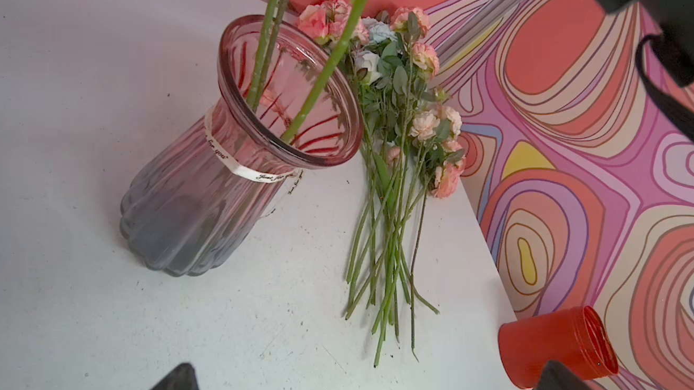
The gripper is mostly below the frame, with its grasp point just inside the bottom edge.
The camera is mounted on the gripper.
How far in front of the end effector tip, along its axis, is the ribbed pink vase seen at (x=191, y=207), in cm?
15.9 centimetres

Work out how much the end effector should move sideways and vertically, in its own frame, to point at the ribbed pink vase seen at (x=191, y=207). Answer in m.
Left by 0.124 metres / down by 0.040 metres

